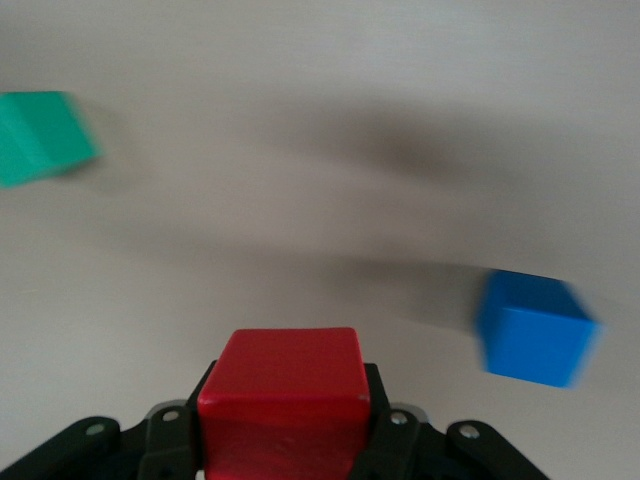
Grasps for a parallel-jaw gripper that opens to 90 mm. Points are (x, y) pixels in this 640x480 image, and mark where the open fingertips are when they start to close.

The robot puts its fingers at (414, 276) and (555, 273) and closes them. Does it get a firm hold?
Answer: No

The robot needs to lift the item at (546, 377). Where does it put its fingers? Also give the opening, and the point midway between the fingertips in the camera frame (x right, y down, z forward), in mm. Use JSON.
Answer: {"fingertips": [[474, 355], [583, 280]], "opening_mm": 85, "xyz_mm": [133, 52, 252]}

